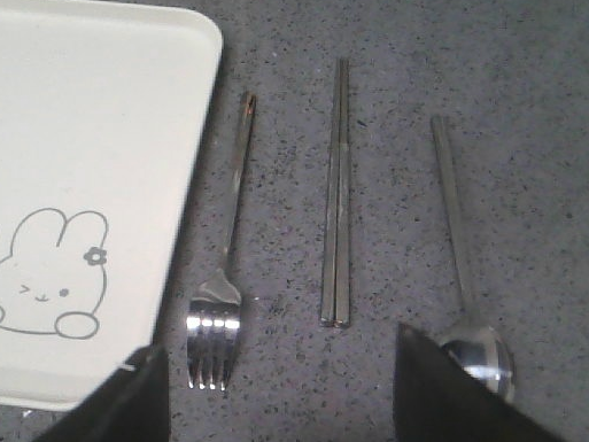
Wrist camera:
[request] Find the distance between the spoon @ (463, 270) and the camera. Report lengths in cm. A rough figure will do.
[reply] 29cm
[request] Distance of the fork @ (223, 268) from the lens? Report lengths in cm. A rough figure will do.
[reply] 29cm
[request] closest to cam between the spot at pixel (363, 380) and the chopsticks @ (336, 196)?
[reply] the spot at pixel (363, 380)
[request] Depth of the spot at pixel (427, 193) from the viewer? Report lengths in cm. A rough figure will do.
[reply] 32cm
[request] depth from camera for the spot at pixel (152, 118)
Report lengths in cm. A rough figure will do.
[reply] 34cm
